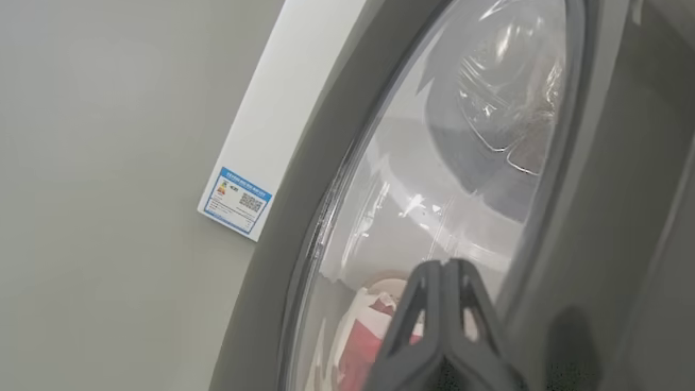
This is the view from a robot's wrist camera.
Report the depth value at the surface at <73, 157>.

I'd estimate 0.730 m.

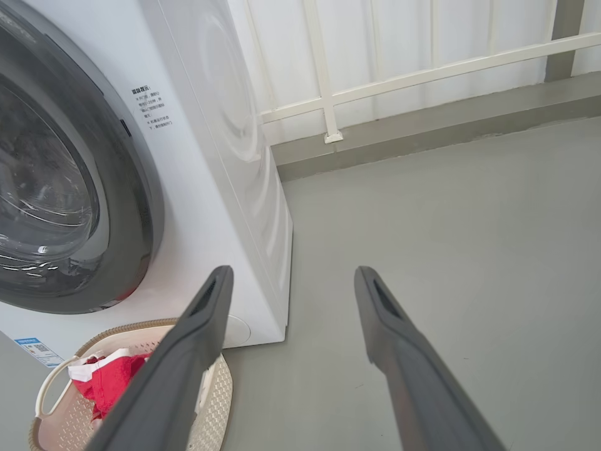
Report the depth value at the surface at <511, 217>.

I'd estimate 0.810 m.

